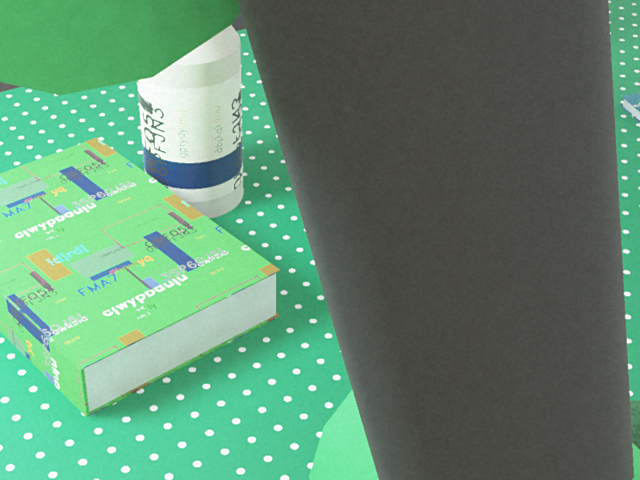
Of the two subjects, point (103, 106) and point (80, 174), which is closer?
point (80, 174)

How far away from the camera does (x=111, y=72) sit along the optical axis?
28.9 centimetres

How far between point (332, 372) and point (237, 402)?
60 mm

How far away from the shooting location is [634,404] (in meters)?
0.627

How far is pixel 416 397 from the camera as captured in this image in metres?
0.309

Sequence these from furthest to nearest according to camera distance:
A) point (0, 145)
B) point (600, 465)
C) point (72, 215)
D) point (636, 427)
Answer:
1. point (0, 145)
2. point (72, 215)
3. point (636, 427)
4. point (600, 465)

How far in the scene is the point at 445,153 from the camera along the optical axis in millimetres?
249

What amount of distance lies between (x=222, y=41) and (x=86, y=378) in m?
0.240

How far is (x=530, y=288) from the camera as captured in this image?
27.9 cm

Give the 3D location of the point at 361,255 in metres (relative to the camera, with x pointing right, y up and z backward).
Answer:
(0.010, -0.004, -0.281)

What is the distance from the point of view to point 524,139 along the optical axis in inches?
9.88

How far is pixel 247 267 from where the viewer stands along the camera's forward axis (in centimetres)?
70.5

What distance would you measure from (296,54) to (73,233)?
50.7 cm

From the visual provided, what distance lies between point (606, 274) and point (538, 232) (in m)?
0.039

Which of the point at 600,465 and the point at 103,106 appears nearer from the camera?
the point at 600,465

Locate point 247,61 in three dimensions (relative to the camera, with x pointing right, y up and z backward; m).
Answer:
(-0.062, 0.153, -1.005)

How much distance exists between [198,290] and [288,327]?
64mm

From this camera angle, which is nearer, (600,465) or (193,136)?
(600,465)

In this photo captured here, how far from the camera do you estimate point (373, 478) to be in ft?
1.317

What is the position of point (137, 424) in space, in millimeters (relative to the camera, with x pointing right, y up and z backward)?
(-100, -101, -645)

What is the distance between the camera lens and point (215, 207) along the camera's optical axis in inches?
31.77

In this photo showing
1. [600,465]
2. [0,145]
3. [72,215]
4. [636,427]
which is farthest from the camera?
[0,145]
